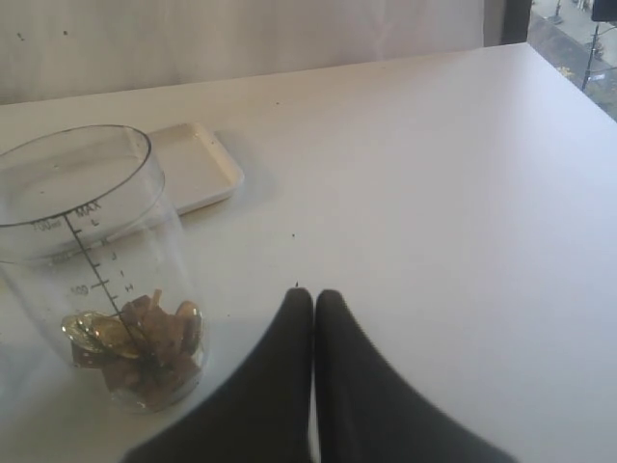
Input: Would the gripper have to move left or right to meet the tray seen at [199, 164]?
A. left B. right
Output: A.
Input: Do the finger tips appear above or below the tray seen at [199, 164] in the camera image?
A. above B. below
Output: B.
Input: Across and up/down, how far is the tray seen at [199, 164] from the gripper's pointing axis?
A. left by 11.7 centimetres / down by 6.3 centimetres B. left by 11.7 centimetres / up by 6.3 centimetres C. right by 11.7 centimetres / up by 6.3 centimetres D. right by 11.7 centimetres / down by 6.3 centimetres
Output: A.
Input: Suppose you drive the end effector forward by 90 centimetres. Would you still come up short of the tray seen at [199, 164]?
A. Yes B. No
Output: B.
